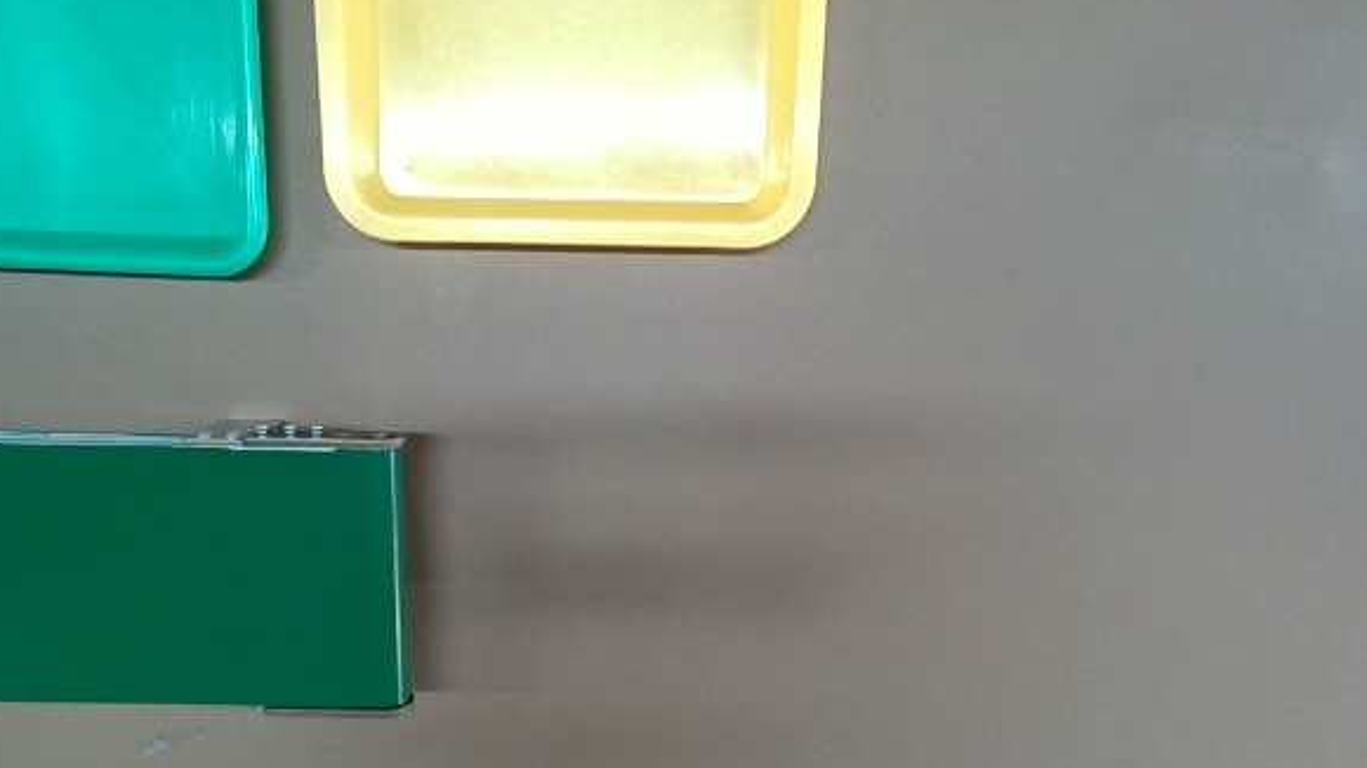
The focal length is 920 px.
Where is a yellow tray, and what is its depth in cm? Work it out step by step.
Location: (578, 76)
Edge pixels: (319, 81), (821, 81)
Size in the image = 821 − 319 = 502 px
Physical size ≈ 26.7 cm
Depth = focal length × physical size / size in the image = 920 × 26.7 / 502 = 48.9 cm
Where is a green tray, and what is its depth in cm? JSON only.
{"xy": [60, 88], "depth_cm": 49.9}
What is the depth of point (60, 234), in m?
0.514
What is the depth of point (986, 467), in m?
0.558
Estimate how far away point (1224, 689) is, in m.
0.596
